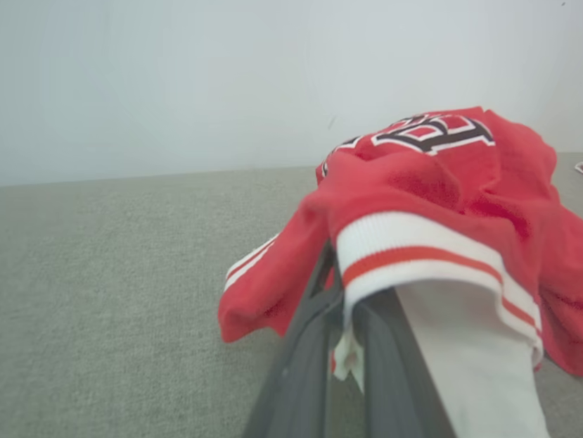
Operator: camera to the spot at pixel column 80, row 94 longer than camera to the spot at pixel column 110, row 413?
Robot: Yes.
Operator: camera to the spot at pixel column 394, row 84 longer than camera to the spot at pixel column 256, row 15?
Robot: Yes.
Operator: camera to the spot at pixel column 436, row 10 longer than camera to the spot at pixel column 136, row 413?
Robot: Yes.
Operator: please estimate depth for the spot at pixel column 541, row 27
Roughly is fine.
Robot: 51 cm.
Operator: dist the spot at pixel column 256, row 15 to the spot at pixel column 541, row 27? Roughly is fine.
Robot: 46 cm.
